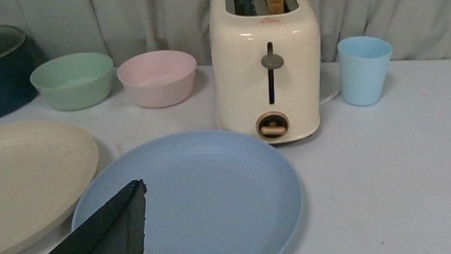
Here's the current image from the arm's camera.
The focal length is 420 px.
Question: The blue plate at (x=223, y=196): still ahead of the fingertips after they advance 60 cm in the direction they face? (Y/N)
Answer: N

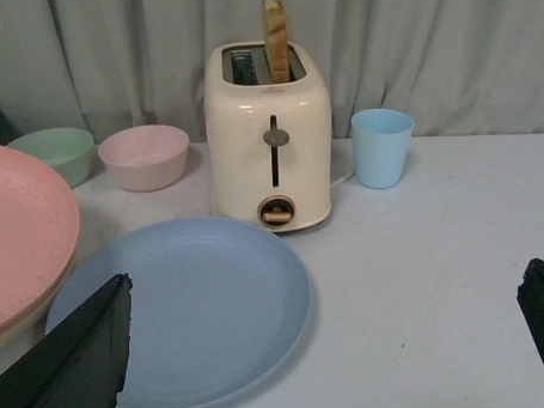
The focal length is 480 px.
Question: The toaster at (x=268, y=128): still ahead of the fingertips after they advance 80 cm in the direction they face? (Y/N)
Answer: N

